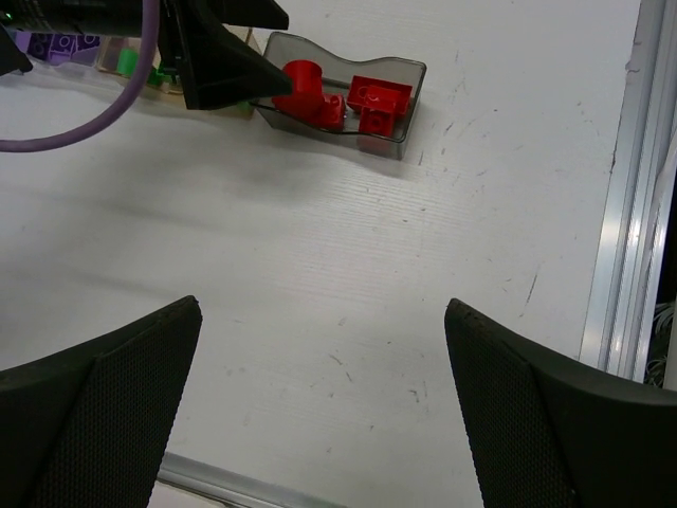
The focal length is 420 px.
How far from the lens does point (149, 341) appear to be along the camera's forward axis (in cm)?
11.0

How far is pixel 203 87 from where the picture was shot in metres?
0.319

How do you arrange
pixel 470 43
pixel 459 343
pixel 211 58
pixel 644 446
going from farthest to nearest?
pixel 470 43
pixel 211 58
pixel 459 343
pixel 644 446

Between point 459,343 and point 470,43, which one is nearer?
point 459,343

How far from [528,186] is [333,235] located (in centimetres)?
20.7

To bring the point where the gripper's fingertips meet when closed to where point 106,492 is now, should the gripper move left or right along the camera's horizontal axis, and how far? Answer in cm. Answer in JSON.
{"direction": "left", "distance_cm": 4.5}

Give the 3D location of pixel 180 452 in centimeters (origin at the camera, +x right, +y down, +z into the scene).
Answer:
(-17.3, 20.9, 44.8)

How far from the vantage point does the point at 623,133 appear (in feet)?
1.361

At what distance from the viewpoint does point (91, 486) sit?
0.086 metres

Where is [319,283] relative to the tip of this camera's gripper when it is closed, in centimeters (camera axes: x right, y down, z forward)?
(-1.4, 0.8, 29.4)

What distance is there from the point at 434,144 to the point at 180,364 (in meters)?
0.379

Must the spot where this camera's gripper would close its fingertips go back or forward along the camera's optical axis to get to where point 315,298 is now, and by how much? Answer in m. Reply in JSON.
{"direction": "forward", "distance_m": 0.293}

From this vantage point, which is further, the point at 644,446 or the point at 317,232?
the point at 317,232

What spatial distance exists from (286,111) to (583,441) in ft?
1.320

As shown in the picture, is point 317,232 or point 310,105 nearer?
point 310,105

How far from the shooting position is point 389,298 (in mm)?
431

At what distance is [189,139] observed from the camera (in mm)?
485

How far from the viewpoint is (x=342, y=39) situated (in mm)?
469

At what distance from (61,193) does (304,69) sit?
13.46 inches

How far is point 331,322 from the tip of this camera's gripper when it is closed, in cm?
29.2

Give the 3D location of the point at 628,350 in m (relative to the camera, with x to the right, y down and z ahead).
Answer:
(0.285, 0.089, 0.403)

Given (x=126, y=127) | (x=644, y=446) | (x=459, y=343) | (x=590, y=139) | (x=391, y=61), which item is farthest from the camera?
(x=126, y=127)

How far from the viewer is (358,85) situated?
43.5 centimetres

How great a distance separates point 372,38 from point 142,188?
1.043ft

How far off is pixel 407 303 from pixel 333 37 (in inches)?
12.25

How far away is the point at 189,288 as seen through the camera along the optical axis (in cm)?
46.5

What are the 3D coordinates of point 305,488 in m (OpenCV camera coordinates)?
(-0.035, 0.235, 0.425)
